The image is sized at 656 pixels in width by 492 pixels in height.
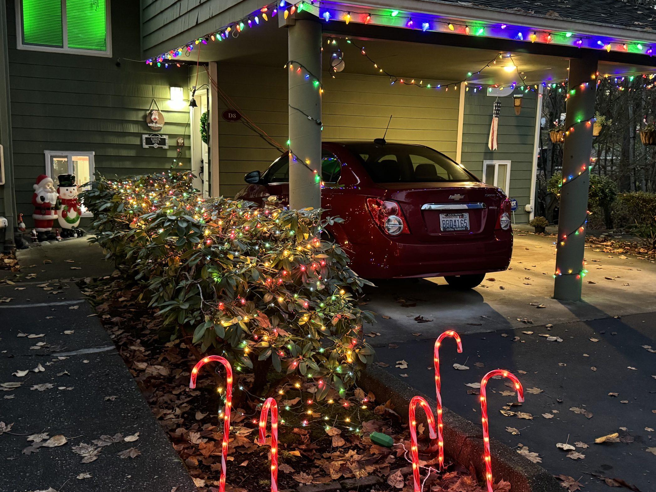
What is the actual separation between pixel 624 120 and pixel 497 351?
21.2 metres

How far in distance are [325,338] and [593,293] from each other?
4.68 metres

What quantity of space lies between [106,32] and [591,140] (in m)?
8.10

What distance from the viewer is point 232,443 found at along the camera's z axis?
360 cm

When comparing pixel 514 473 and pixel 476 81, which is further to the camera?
pixel 476 81

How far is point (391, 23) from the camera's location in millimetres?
5662

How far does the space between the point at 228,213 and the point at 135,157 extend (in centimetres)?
734

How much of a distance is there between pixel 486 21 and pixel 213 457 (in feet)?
14.8

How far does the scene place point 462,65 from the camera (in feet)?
32.6

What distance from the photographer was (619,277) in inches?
335

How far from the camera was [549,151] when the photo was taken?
20.3 metres

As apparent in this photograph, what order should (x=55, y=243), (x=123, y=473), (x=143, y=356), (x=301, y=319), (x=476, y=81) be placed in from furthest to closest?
(x=476, y=81)
(x=55, y=243)
(x=143, y=356)
(x=301, y=319)
(x=123, y=473)

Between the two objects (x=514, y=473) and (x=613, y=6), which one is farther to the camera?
(x=613, y=6)

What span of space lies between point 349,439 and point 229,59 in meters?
7.96

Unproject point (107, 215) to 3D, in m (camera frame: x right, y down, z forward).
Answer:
(-2.30, -0.32, 6.86)

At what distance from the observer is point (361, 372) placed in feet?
14.4

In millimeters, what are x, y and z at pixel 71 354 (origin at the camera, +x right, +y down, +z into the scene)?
(-1797, 758, 4592)

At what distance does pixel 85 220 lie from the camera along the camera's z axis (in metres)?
11.5

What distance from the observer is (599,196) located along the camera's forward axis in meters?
13.1

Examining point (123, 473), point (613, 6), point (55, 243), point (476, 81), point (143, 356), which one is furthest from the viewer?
point (476, 81)

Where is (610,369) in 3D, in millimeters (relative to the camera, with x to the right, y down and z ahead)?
(2192, 958, 4979)

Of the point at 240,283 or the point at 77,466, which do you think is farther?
the point at 240,283

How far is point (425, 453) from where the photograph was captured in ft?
11.5
